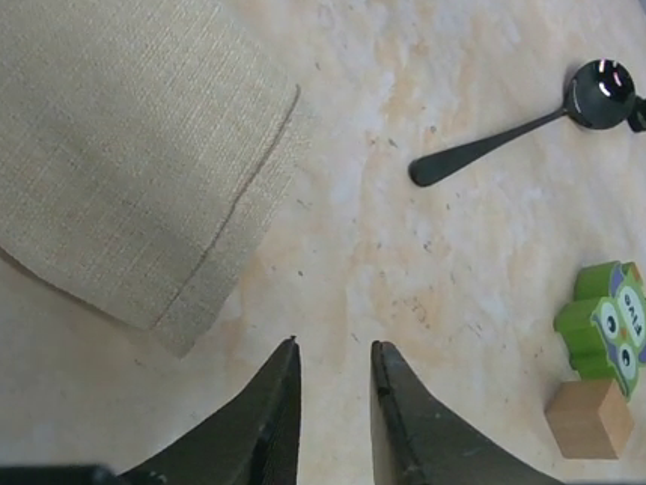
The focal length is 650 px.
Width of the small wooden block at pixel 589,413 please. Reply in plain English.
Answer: The true width of the small wooden block at pixel 589,413 is 35 millimeters.
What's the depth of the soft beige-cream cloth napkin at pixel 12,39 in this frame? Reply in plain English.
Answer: The distance between the lens and the soft beige-cream cloth napkin at pixel 12,39 is 138 millimeters.
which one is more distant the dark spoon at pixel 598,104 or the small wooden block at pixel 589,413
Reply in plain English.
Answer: Comparing how far the dark spoon at pixel 598,104 and the small wooden block at pixel 589,413 are from the camera, the farther is the dark spoon.
